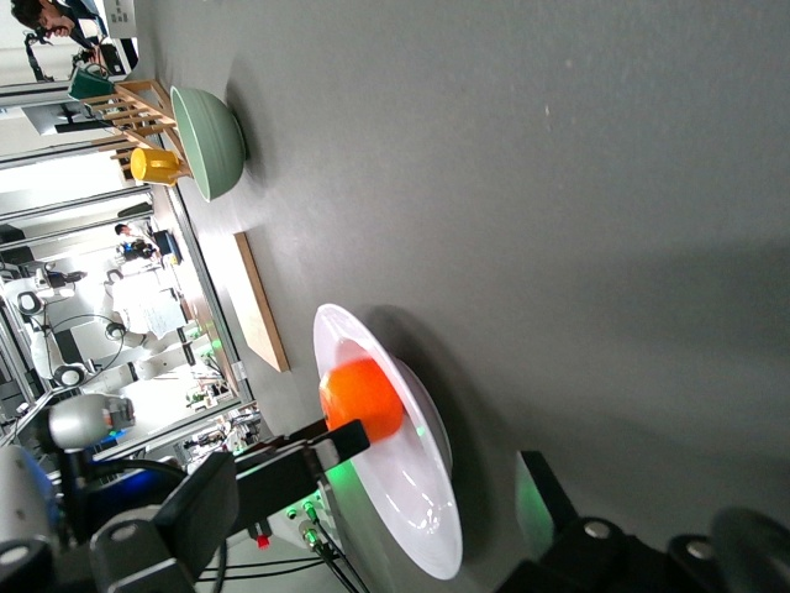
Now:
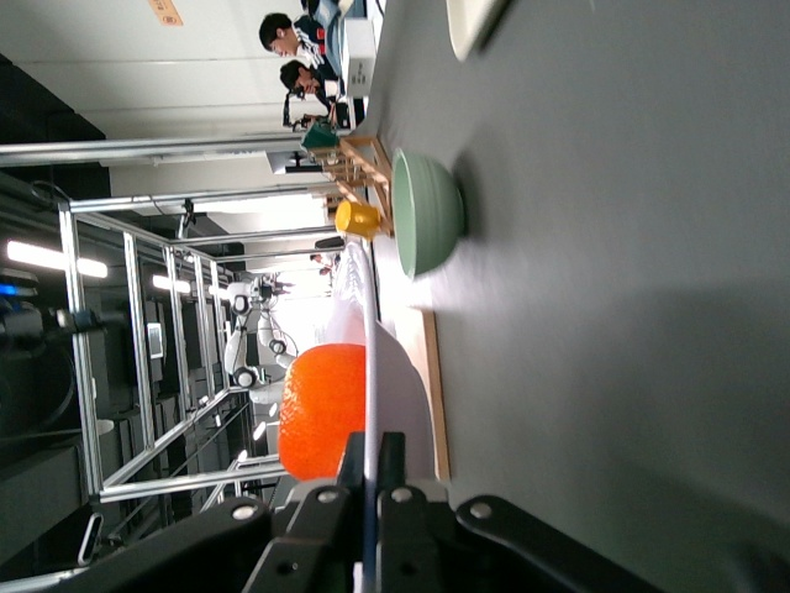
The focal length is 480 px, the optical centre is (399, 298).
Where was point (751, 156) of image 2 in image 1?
[357, 63]
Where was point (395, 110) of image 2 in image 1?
[166, 50]
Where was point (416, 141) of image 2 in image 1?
[193, 79]
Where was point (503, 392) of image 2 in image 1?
[300, 270]
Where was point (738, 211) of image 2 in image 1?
[361, 96]
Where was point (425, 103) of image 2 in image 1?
[191, 41]
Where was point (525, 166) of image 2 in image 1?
[270, 88]
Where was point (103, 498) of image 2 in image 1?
out of view
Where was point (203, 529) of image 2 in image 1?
on the gripper
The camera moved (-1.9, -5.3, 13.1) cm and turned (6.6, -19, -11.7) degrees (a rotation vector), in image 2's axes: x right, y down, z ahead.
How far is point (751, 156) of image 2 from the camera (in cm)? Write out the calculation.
Same point in image 1: (357, 63)
Lens distortion: small
With the camera's turn undone = (357, 63) rotated by (-6.6, 19, 11.7) degrees = (559, 133)
Disparity in x = 559 − 751 = -192 px
Pixels from centre = 559 − 399 = 160 px
Depth = (focal length × move right − pixels from centre × move ahead) ÷ disparity = (480 × (-1.9) − 160 × 13.1) ÷ (-192) = (-912 − 2096) ÷ (-192) = -3008 ÷ (-192) = 15.7 cm
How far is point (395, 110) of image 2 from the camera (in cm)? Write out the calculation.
Same point in image 1: (166, 50)
Lens distortion: small
With the camera's turn undone = (166, 50) rotated by (-6.6, 19, 11.7) degrees = (388, 111)
Disparity in x = 388 − 395 = -7 px, too small to triangulate
Depth ≈ 82.5 cm
